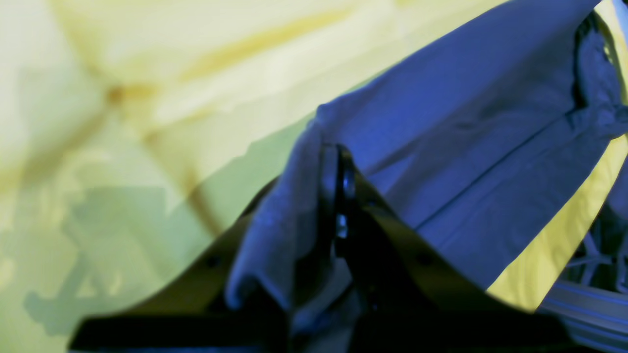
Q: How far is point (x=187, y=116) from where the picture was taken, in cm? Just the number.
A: 18.0
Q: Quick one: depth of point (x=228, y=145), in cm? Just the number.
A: 19.0
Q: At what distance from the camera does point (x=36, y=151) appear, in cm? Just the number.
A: 14.7
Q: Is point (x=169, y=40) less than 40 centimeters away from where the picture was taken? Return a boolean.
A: true
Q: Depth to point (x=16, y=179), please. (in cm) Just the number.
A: 14.4
